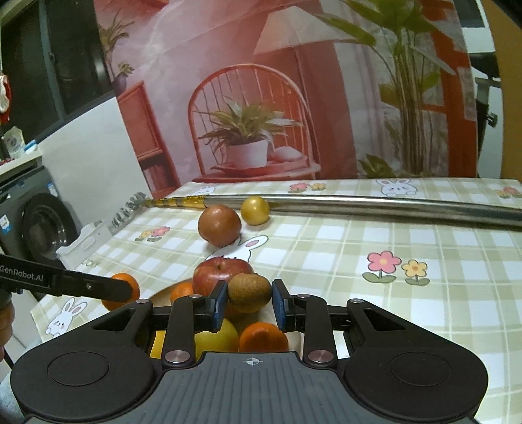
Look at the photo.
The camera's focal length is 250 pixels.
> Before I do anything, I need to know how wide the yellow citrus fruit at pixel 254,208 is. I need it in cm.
4.6 cm
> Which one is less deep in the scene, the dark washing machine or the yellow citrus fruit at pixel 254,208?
the yellow citrus fruit
